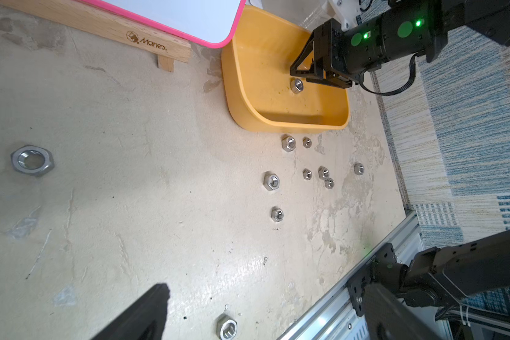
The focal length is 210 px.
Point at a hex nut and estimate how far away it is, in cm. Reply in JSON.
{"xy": [227, 327], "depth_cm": 26.7}
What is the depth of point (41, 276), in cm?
18.2
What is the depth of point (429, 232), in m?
0.638
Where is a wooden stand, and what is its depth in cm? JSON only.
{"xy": [72, 13], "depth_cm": 17.5}
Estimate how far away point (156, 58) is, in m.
0.266
